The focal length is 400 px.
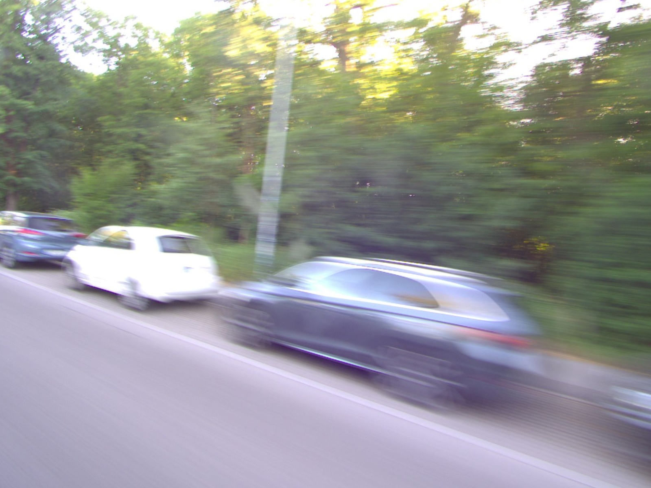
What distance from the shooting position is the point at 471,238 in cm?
931

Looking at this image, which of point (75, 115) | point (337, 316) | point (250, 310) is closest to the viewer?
point (337, 316)

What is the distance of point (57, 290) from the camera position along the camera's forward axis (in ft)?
29.3

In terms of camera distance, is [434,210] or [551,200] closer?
[434,210]

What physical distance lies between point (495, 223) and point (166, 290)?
7043 millimetres

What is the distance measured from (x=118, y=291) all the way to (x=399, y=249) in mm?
5936

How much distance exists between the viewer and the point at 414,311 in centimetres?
438

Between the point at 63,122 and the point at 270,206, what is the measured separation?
1166 inches

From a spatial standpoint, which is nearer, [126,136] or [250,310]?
[250,310]

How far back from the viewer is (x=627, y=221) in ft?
24.0

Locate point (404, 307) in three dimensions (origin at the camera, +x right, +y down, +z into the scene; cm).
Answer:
(91, 70, 452)

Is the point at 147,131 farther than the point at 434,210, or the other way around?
the point at 147,131

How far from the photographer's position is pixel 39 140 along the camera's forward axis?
23731 millimetres

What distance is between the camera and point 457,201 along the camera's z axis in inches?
378

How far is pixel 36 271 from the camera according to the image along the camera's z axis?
11.2 meters

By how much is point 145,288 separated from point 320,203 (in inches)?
199

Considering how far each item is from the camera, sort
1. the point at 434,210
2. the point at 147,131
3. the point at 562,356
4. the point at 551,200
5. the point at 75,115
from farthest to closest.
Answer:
the point at 75,115, the point at 147,131, the point at 551,200, the point at 434,210, the point at 562,356

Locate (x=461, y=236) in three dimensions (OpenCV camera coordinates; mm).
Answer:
(3153, -179, 9169)

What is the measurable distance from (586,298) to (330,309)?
5.53 meters

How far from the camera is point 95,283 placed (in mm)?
8450

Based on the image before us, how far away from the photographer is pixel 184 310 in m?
8.19

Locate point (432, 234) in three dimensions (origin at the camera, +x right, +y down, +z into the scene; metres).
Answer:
(2.51, -0.23, 9.27)

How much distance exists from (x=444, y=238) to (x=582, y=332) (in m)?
3.44
